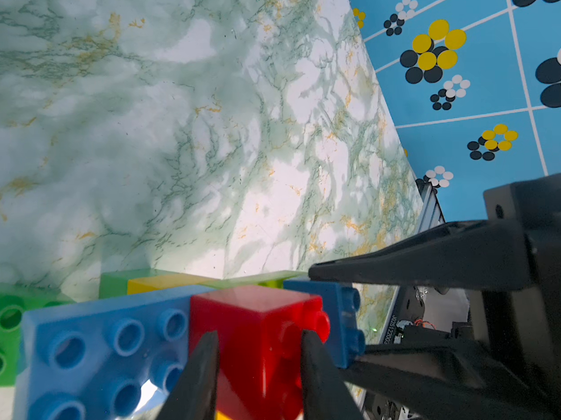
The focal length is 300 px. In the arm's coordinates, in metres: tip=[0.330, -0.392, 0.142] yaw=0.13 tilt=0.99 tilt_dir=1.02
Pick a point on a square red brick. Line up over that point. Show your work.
Square red brick: at (260, 318)
Spot straight below the gripper: (252, 348)
Gap right in the picture ~ -0.006 m, ignoring height (the point only appears right of the landing spot because of the viewpoint)
Gap up in the picture ~ 0.010 m
Picture right, in the arm's axes = (cos(yaw), sin(yaw)) = (cos(0.13), sin(0.13)) = (0.992, 0.130)
Picture up, in the arm's axes = (-sin(yaw), cos(yaw)) = (-0.130, 0.992)
Move = gap right * picture right + gap up * picture up = -0.006 * (0.992, 0.130) + 0.010 * (-0.130, 0.992) = (-0.007, 0.009) m
Goal = tip + move = (0.330, -0.392) + (-0.007, 0.009) = (0.323, -0.383) m
Distance to move = sqrt((-0.007)**2 + 0.009**2) = 0.011 m
Already lined up (within 0.02 m)? 0.011 < 0.02, so yes
